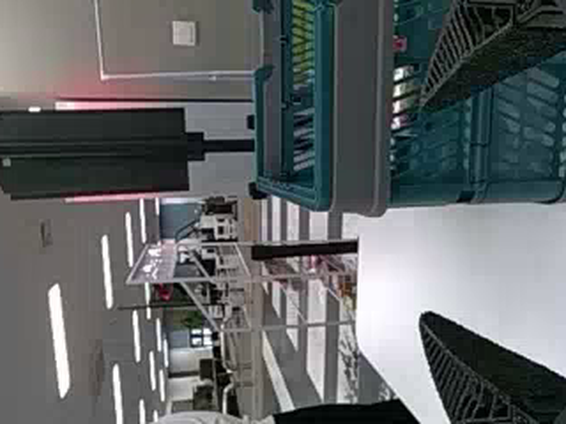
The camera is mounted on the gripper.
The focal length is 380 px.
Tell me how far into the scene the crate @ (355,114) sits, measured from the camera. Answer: The camera's distance to the crate @ (355,114) comes out to 1.0 feet.
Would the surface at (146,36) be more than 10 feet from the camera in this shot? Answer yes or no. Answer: No
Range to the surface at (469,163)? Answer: The distance between the lens and the surface at (469,163) is 1.1 feet.
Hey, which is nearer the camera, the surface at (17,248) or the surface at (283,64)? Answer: When the surface at (17,248) and the surface at (283,64) are compared by distance to the camera, the closer is the surface at (283,64).
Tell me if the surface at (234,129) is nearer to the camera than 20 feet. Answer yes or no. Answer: Yes
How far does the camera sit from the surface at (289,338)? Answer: Measured from the camera, the surface at (289,338) is 16.2 feet away.
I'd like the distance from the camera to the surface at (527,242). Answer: Relative to the camera, the surface at (527,242) sits at a depth of 1.4 feet.
